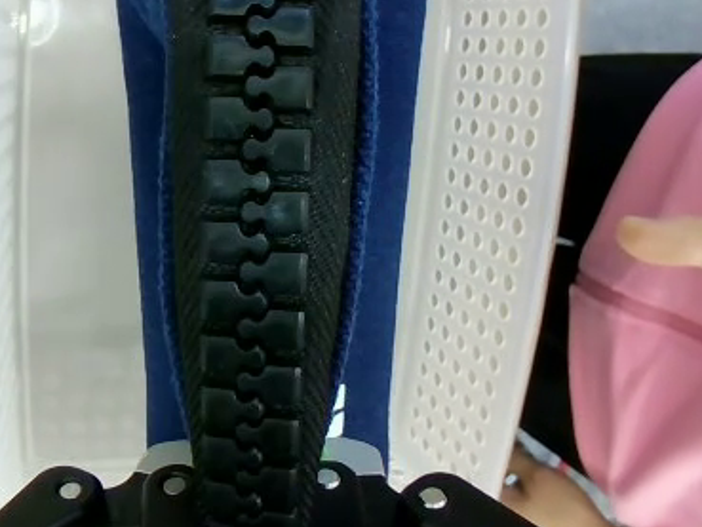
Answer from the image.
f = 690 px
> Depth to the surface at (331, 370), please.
Looks like 0.093 metres.
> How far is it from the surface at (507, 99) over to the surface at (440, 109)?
Straight line: 0.042 metres.
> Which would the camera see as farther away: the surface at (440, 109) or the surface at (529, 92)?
The surface at (440, 109) is farther.
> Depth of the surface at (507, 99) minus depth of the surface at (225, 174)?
Something like 0.199 metres.
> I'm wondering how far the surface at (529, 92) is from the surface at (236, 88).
Around 0.211 metres.
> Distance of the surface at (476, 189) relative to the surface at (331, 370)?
Best guess: 0.218 metres.
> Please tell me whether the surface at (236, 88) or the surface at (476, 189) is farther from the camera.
Farther: the surface at (476, 189)
